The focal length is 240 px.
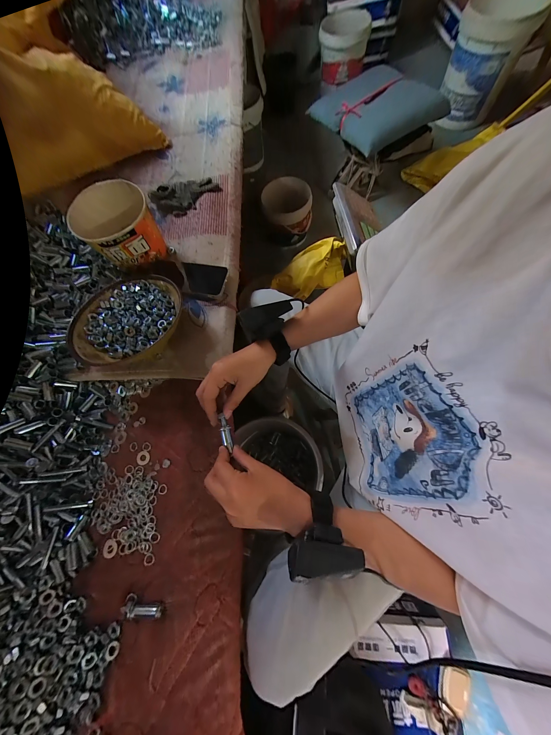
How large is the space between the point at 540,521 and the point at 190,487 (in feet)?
1.234

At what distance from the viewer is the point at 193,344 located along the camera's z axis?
1.439ft

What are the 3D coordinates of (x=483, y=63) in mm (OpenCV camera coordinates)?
(878, -1281, 1029)

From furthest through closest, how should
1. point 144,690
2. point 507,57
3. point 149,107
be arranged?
point 507,57, point 149,107, point 144,690

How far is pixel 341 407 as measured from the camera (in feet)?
1.394

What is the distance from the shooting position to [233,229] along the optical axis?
56.9 centimetres

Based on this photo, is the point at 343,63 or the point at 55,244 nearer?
the point at 55,244

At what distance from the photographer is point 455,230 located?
177mm

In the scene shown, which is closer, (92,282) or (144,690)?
(144,690)

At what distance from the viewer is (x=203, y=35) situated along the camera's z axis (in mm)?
843

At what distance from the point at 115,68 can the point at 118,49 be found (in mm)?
98

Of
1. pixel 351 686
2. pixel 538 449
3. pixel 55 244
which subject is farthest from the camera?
pixel 55 244

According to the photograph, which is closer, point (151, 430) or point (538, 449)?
point (538, 449)

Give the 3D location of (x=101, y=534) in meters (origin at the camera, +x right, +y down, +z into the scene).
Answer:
(-0.257, 0.248, 0.361)

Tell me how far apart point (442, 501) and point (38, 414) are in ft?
1.843

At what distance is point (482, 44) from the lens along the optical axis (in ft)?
3.296

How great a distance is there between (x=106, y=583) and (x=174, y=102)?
1.178m

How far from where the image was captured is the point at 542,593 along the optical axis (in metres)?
0.148

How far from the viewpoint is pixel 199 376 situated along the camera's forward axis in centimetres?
43.2

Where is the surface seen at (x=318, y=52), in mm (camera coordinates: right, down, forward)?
(229, -1697, 1314)

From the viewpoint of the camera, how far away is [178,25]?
87.6cm

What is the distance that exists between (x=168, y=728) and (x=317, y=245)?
0.930 meters

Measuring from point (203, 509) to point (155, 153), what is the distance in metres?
0.867
